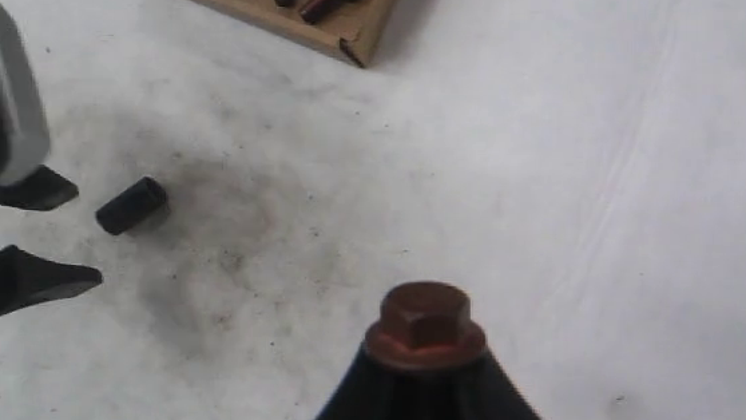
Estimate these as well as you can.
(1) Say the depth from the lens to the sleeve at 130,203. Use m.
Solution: 0.358 meters
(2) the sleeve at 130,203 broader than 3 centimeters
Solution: no
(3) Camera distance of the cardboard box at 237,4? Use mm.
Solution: 338 millimeters
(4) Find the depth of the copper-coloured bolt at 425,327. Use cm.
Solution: 10.1 centimeters
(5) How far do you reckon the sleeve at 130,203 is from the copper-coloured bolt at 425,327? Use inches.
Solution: 11.9 inches
